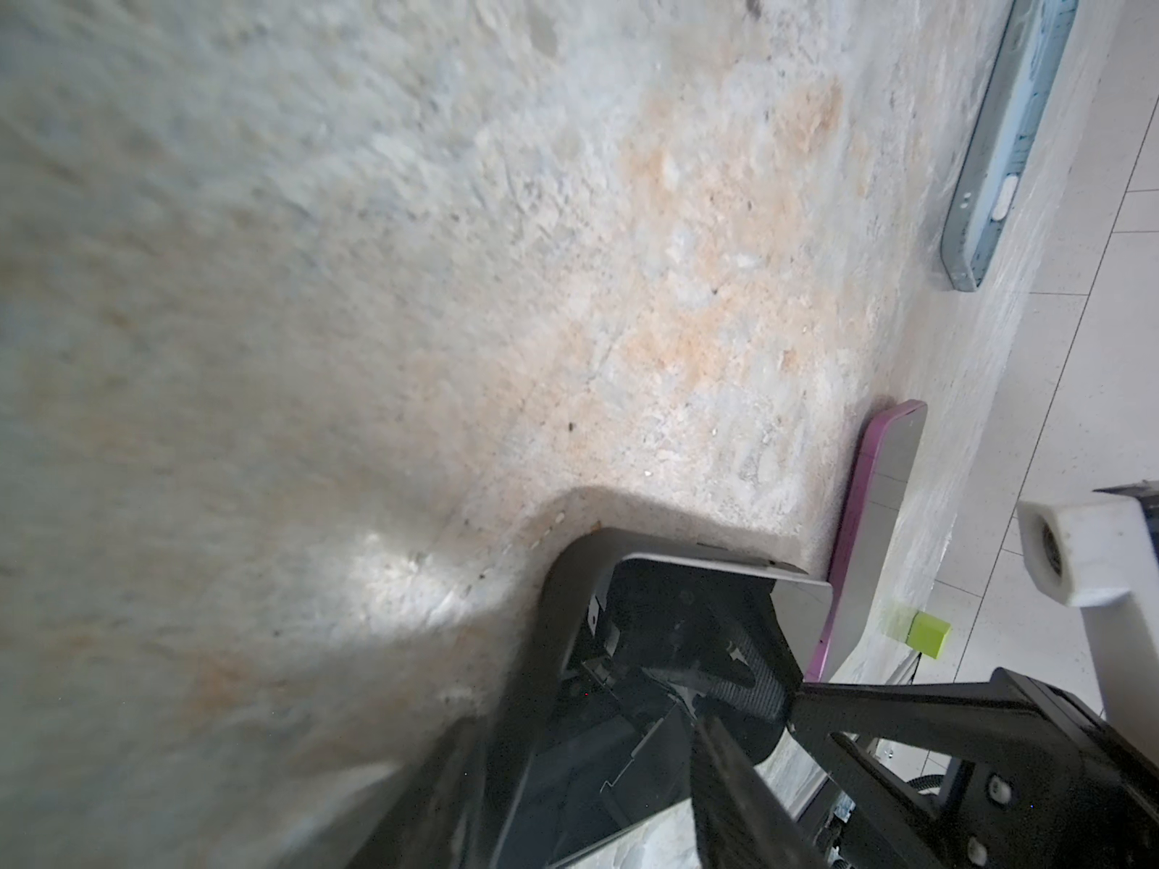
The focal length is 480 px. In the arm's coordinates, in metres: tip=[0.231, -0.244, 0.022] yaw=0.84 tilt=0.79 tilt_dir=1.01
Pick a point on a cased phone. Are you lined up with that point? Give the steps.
Cased phone: at (597, 752)
Spot straight below the gripper: (563, 724)
Offset right in the picture ≈ 0.010 m
Offset up in the picture ≈ -0.014 m
Picture right, in the arm's axes = (cos(yaw), sin(yaw)) = (cos(0.84), sin(0.84)) = (0.667, 0.745)
Picture up, in the arm's axes = (-sin(yaw), cos(yaw)) = (-0.745, 0.667)
Move = offset right * picture right + offset up * picture up = 0.010 * (0.667, 0.745) + (-0.014) * (-0.745, 0.667) = (0.017, -0.002) m
Goal = tip + move = (0.231, -0.244) + (0.017, -0.002) = (0.248, -0.246) m
Length of the move = sqrt(0.017^2 + (-0.002)^2) = 0.017 m
Lined up (within 0.02 m)? 0.017 < 0.02, so yes
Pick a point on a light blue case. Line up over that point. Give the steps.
Light blue case: at (1010, 143)
Spot straight below the gripper: (563, 724)
Offset right in the picture ≈ 0.298 m
Offset up in the picture ≈ 0.140 m
Picture right, in the arm's axes = (cos(yaw), sin(yaw)) = (cos(0.84), sin(0.84)) = (0.667, 0.745)
Picture up, in the arm's axes = (-sin(yaw), cos(yaw)) = (-0.745, 0.667)
Move = offset right * picture right + offset up * picture up = 0.298 * (0.667, 0.745) + 0.140 * (-0.745, 0.667) = (0.094, 0.315) m
Goal = tip + move = (0.231, -0.244) + (0.094, 0.315) = (0.325, 0.071) m
Length of the move = sqrt(0.094^2 + 0.315^2) = 0.329 m
Lined up before the move (within 0.02 m)? 0.329 >= 0.02, so no
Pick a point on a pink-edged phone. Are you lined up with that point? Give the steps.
Pink-edged phone: at (876, 511)
Spot straight below the gripper: (563, 724)
Offset right in the picture ≈ 0.211 m
Offset up in the picture ≈ -0.024 m (measured parallel to the ground, though from here the point appears above the landing spot)
Picture right, in the arm's axes = (cos(yaw), sin(yaw)) = (cos(0.84), sin(0.84)) = (0.667, 0.745)
Picture up, in the arm's axes = (-sin(yaw), cos(yaw)) = (-0.745, 0.667)
Move = offset right * picture right + offset up * picture up = 0.211 * (0.667, 0.745) + (-0.024) * (-0.745, 0.667) = (0.159, 0.141) m
Goal = tip + move = (0.231, -0.244) + (0.159, 0.141) = (0.390, -0.103) m
Length of the move = sqrt(0.159^2 + 0.141^2) = 0.213 m
Lined up (within 0.02 m)? 0.213 >= 0.02, so no
